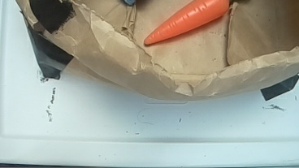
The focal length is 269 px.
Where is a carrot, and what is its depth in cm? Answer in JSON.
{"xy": [194, 15], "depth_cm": 26.7}
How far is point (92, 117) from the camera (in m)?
0.281
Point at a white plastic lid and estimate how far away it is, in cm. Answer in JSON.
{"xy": [160, 123], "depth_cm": 28.0}
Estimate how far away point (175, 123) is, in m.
0.279
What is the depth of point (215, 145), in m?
0.277
